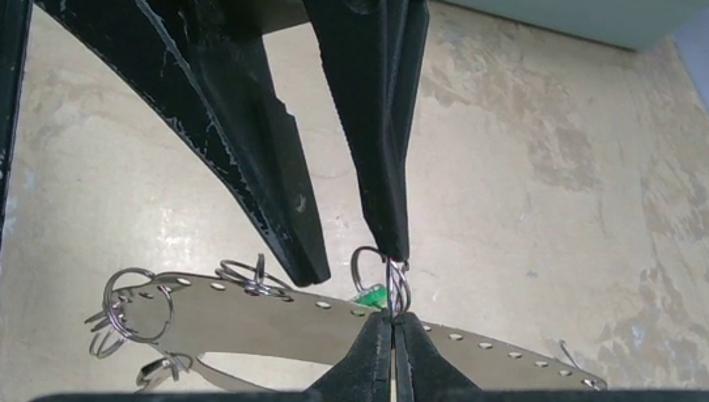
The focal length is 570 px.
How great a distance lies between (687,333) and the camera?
481mm

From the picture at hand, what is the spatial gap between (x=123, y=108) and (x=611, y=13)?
0.49 meters

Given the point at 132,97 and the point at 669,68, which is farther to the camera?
the point at 669,68

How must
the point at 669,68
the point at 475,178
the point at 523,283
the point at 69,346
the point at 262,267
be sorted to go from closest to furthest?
the point at 69,346, the point at 262,267, the point at 523,283, the point at 475,178, the point at 669,68

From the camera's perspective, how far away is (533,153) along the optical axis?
0.52 metres

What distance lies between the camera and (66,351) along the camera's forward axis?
1.089 ft

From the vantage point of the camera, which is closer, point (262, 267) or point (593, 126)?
point (262, 267)

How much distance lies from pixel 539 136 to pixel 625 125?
0.422 feet

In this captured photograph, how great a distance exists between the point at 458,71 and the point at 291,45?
16.3 cm

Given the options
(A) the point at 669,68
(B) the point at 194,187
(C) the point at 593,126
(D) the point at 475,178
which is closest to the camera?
(B) the point at 194,187

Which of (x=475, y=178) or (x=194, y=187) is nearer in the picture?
(x=194, y=187)

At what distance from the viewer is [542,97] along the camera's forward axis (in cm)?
56.6

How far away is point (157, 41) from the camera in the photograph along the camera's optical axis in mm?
120

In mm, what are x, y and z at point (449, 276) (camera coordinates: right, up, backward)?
(74, -58, -433)

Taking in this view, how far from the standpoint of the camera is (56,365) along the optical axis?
12.89 inches

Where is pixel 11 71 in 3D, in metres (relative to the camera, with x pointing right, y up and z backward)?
(-0.230, 0.087, -0.399)

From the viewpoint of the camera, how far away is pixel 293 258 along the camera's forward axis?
0.16 m

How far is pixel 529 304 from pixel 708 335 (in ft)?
0.63

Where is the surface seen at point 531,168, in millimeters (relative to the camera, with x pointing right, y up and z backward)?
(165, 30, -515)

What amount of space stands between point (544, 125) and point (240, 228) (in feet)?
1.05

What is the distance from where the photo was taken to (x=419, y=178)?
468 mm

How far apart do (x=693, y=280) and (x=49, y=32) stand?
0.58 meters

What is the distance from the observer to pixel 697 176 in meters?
0.59
